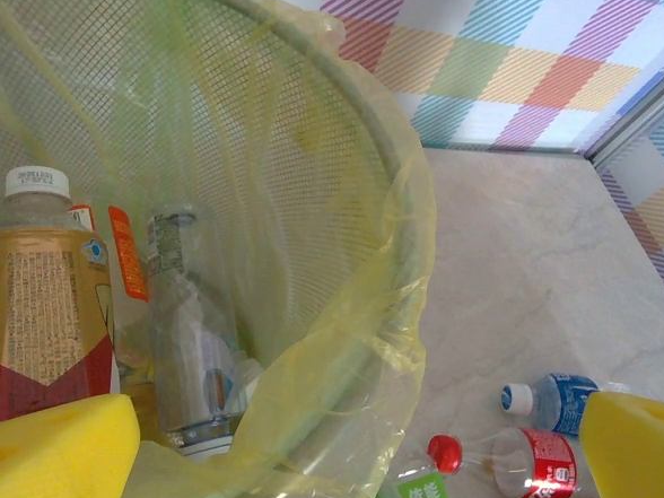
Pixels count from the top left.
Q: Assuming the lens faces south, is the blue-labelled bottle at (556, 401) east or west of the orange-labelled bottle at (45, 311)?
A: west
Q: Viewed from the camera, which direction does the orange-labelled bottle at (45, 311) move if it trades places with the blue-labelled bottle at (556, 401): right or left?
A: right
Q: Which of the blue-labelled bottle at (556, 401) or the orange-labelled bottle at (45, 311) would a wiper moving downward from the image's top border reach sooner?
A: the orange-labelled bottle
